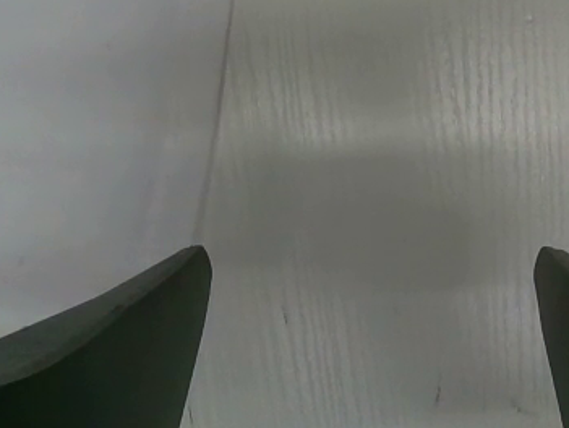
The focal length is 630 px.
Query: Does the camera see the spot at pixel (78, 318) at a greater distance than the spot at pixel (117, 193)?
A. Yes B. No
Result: B.
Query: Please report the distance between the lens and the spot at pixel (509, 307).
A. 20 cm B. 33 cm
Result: A.
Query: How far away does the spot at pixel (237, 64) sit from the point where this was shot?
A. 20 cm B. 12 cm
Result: A.
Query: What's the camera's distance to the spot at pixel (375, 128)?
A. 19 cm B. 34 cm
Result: A.
